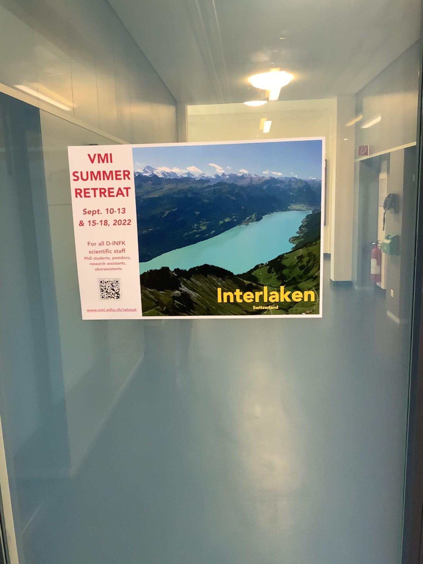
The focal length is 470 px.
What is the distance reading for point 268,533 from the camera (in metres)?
2.27

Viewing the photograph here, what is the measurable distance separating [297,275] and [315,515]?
205 cm

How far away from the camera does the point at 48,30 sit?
2.56 metres

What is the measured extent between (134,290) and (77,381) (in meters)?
2.29

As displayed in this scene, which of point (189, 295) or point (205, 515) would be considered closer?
point (189, 295)

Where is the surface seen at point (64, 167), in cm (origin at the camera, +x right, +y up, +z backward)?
(-80, 59, -257)

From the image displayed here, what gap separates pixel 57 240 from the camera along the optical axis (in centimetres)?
255

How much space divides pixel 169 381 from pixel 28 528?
6.35 feet

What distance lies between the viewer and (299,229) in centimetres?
78

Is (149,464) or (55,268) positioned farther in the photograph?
(149,464)

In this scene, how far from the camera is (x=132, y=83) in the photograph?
180 inches

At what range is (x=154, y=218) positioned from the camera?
2.60ft

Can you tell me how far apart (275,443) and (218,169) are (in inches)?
106

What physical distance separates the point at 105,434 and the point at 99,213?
279 cm

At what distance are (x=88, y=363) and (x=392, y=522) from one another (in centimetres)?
196

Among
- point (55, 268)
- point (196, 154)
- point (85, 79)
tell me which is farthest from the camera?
point (85, 79)

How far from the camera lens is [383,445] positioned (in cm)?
302

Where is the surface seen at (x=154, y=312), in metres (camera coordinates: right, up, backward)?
(-0.10, -0.07, -0.82)

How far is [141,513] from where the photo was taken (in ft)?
8.00

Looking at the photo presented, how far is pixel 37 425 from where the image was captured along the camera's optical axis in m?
2.73

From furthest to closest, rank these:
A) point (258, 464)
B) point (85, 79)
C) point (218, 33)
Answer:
point (218, 33) > point (85, 79) > point (258, 464)

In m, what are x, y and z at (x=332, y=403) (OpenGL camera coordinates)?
(0.93, -0.98, -3.60)

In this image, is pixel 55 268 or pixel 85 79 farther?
pixel 85 79
